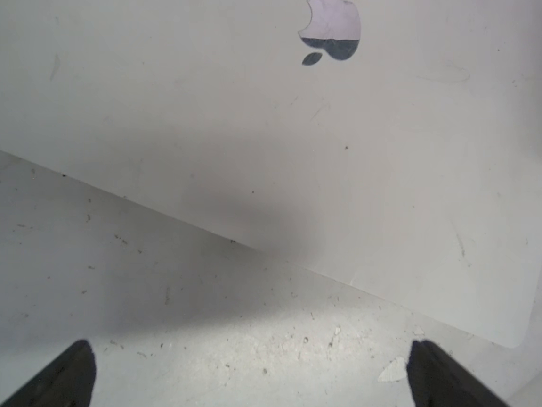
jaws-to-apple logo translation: right by 3.6 centimeters, up by 7.8 centimeters and forward by 10.3 centimeters
